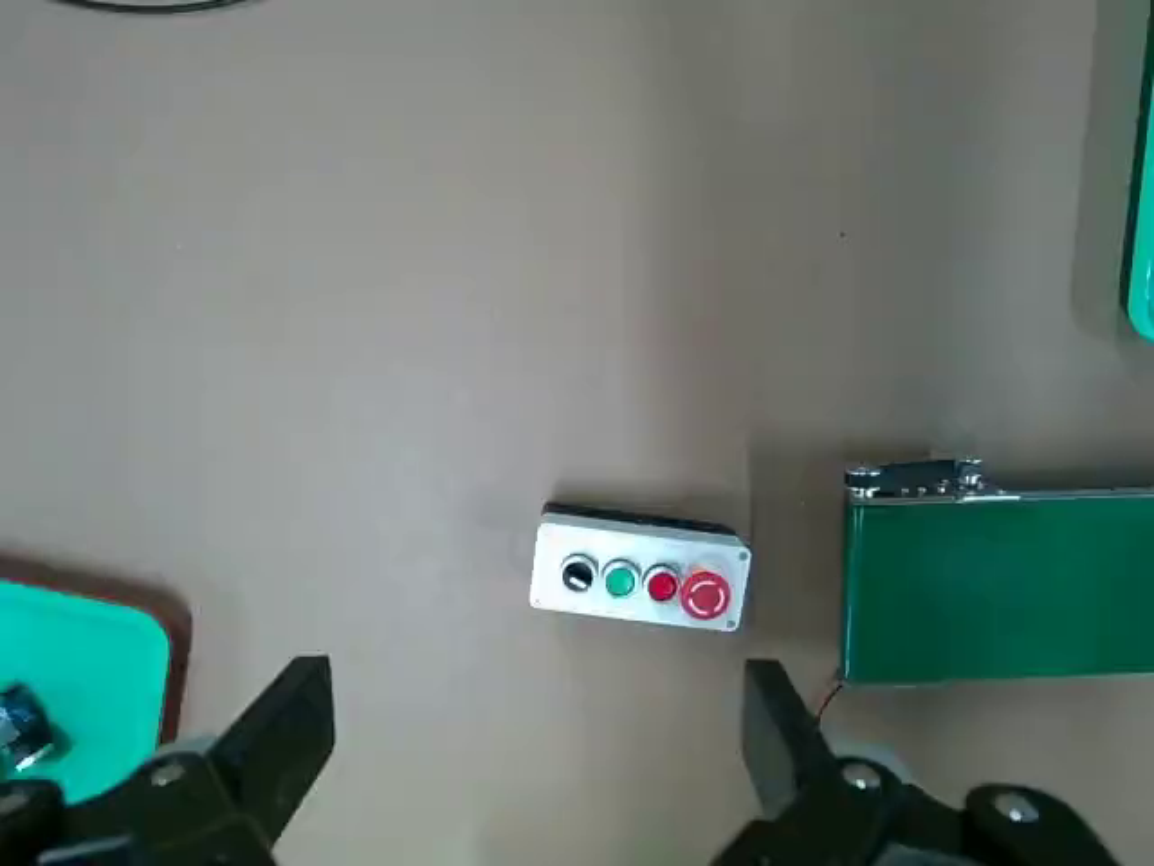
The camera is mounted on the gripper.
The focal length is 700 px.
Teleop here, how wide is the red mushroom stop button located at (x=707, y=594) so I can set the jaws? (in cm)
Approx. 3.8 centimeters
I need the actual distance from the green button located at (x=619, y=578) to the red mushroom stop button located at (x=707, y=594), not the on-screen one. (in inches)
Approx. 2.7 inches
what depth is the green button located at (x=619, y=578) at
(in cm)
Approx. 54.6 centimeters
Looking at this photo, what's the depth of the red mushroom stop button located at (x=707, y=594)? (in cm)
Approx. 53.9 centimeters
